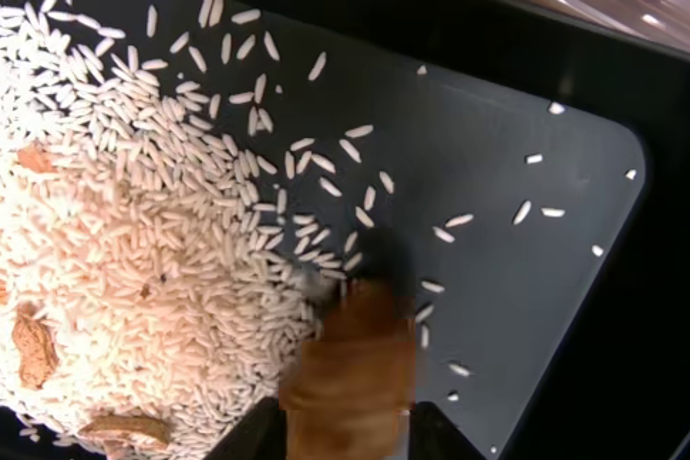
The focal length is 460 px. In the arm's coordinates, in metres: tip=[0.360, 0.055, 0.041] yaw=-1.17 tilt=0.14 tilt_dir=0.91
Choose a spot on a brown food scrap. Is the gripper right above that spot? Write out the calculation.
Brown food scrap: at (32, 341)
Going straight down, the gripper lands at: (352, 355)
Offset right in the image ≈ -0.099 m
Offset up in the image ≈ -0.009 m, after correcting for the viewing angle (in raw pixels, the point is above the landing spot)
Image right, in the arm's axes = (cos(yaw), sin(yaw)) = (cos(-1.17), sin(-1.17)) = (0.390, -0.921)
Image up, in the arm's axes = (-sin(yaw), cos(yaw)) = (0.921, 0.390)
Move = offset right × image right + offset up × image up = -0.099 × (0.390, -0.921) + (-0.009) × (0.921, 0.390) = (-0.047, 0.088) m
Goal = tip + move = (0.360, 0.055) + (-0.047, 0.088) = (0.313, 0.143) m
Length of the move = √((-0.047)² + 0.088²) = 0.100 m
Lined up (within 0.02 m)? 0.100 ≥ 0.02, so no
